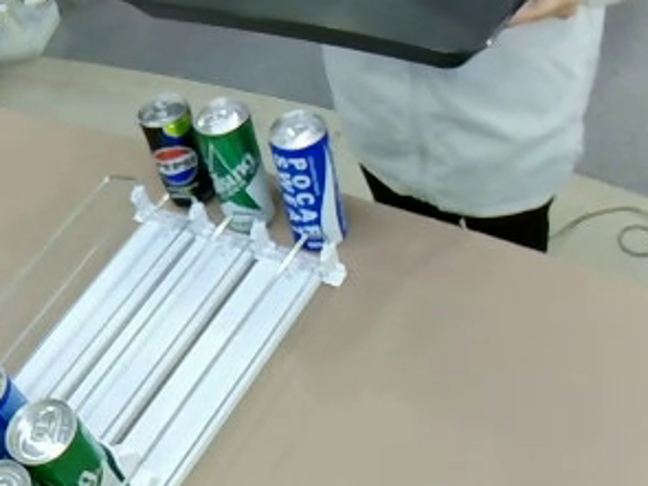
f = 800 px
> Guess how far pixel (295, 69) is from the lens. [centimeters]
Somewhere near 249.4 centimeters.
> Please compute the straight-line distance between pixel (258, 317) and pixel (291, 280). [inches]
My estimate is 1.9 inches.
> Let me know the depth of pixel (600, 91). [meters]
2.246 meters.
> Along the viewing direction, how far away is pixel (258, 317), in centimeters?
About 70.2 centimeters from the camera.
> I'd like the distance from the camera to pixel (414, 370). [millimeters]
Roughly 649 millimeters from the viewpoint.
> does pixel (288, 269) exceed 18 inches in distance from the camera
Yep
